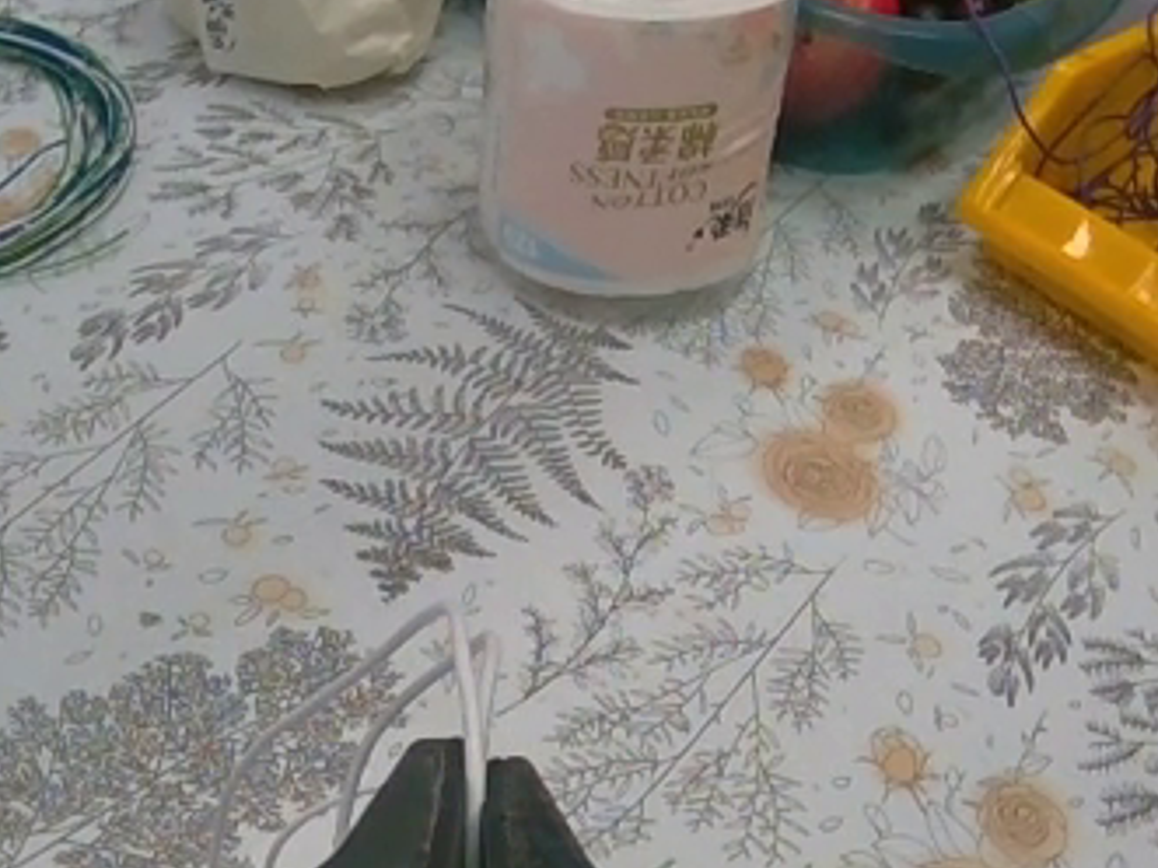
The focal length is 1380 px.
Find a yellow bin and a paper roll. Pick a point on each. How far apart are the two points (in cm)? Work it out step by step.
Yellow bin: at (1110, 271), depth ~ 51.9 cm
Paper roll: at (634, 22), depth ~ 43.6 cm
Offset across the image ~ 19.9 cm
Depth offset = 51.9 - 43.6 = 8.3 cm
Distance = sqrt(offset across the image**2 + depth offset**2) = sqrt(19.9**2 + 8.3**2) = 21.6 cm
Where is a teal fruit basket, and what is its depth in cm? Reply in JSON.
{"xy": [939, 92], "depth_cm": 56.9}
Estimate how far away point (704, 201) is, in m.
0.487
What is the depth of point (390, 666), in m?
0.404
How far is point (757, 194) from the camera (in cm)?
50.8
